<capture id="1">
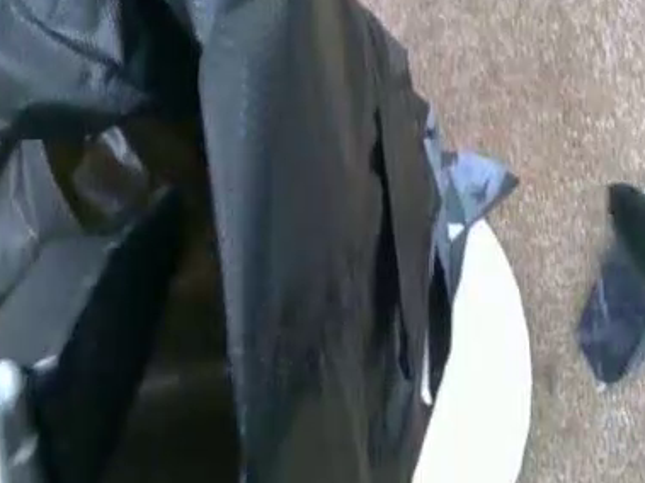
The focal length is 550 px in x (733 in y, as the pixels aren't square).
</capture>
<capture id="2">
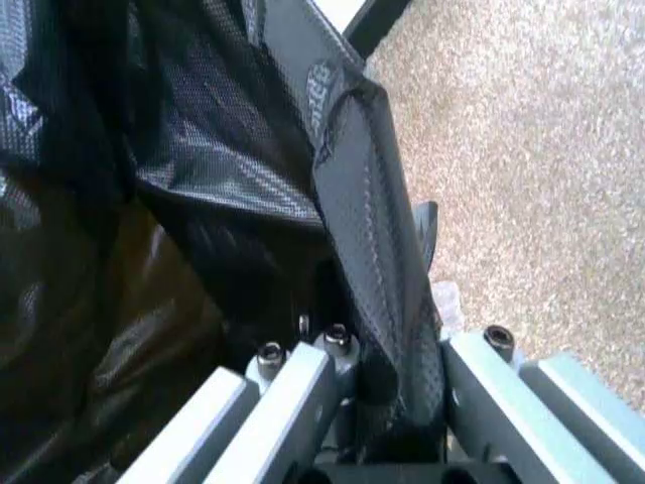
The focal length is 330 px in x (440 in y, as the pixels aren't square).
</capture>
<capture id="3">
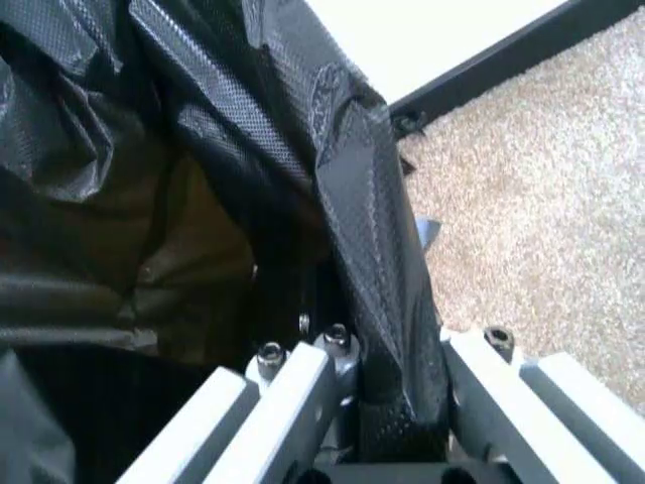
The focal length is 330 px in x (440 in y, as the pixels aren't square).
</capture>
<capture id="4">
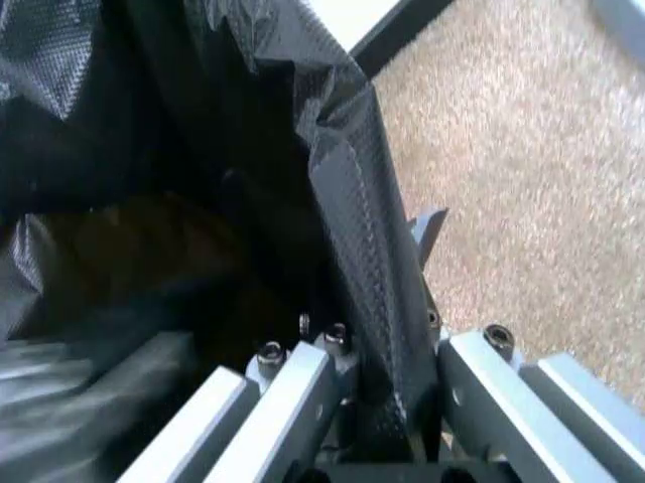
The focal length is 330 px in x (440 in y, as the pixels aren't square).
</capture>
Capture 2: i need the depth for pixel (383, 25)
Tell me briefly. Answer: The depth of pixel (383, 25) is 39.9cm.
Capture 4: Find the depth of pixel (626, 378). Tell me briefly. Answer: From the lens, pixel (626, 378) is about 24.9cm away.
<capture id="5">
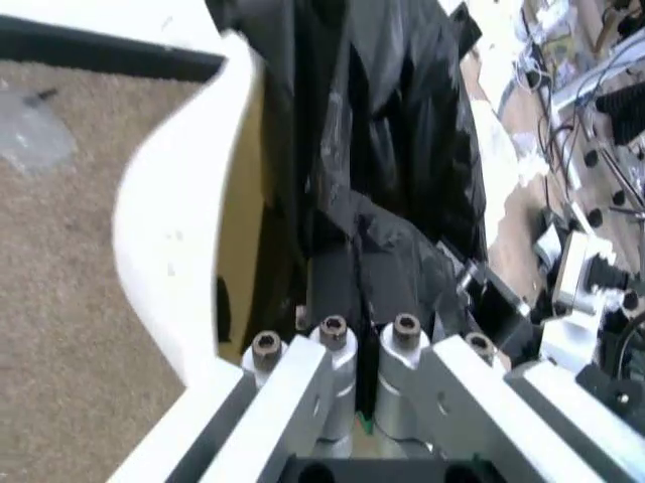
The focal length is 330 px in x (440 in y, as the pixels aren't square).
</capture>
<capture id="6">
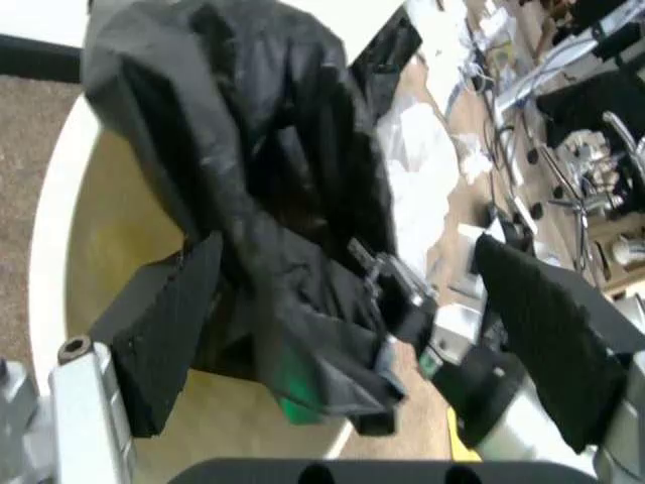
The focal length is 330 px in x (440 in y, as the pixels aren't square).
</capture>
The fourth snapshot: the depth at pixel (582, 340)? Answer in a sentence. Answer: Relative to the camera, pixel (582, 340) sits at a depth of 26.8cm.
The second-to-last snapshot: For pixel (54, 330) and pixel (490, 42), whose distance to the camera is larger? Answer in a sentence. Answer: Of the pair pixel (54, 330) and pixel (490, 42), the one farther out is pixel (490, 42).
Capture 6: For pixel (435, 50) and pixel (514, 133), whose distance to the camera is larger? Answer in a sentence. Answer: Of pixel (435, 50) and pixel (514, 133), the more distant from the viewpoint is pixel (514, 133).
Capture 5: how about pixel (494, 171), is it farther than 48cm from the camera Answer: Yes
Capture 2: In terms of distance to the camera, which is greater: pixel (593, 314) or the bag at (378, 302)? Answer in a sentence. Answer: Between pixel (593, 314) and the bag at (378, 302), the object deeper in the scene is pixel (593, 314).
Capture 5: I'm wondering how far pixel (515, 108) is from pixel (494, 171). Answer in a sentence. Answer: A straight line from pixel (494, 171) to pixel (515, 108) would be 66.3cm long.
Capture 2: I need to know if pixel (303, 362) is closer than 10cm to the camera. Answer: Yes
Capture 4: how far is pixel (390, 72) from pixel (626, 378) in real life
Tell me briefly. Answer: The real-world distance between pixel (626, 378) and pixel (390, 72) is approximately 34.2cm.
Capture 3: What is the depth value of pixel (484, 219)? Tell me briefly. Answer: Measured from the camera, pixel (484, 219) is 39.0cm away.
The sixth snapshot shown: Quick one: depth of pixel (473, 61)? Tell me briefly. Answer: Pixel (473, 61) has a depth from the camera of 147.5cm.
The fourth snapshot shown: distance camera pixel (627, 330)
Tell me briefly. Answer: Along the camera's viewing axis, pixel (627, 330) is 25.6cm out.
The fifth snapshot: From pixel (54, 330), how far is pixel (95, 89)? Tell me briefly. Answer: Between pixel (54, 330) and pixel (95, 89), the distance is 23.8cm.
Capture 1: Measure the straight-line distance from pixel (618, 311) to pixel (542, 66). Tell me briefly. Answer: Measured point to point, pixel (618, 311) and pixel (542, 66) are 12.0cm apart.
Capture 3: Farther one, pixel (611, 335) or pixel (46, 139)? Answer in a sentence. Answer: When pixel (611, 335) and pixel (46, 139) are compared by camera distance, the farther is pixel (611, 335).
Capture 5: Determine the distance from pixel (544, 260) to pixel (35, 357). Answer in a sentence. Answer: The actual distance between pixel (544, 260) and pixel (35, 357) is close to 128.8cm.
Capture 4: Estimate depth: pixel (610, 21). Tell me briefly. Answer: The camera is separated from pixel (610, 21) by 32.3cm.
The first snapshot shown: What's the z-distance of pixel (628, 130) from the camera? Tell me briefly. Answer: Measured from the camera, pixel (628, 130) is 30.8cm away.
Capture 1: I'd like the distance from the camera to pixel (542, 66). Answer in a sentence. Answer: Relative to the camera, pixel (542, 66) sits at a depth of 33.8cm.
